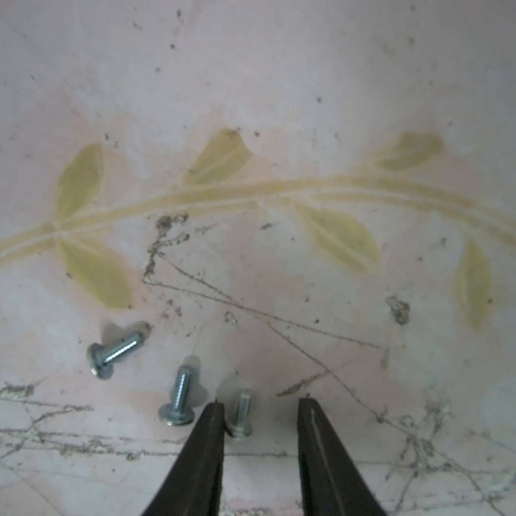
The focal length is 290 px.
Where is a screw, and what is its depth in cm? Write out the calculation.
Position in the image: (176, 414)
Endpoints: (176, 375), (176, 425)
Size in pixels = 425 - 375 = 50 px
True size ≈ 1.6 cm
Depth = focal length * true size / size in pixels = 290 * 1.6 / 50 = 9.3 cm
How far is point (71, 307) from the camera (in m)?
0.098
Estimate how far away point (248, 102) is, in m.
0.087
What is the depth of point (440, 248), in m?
0.089
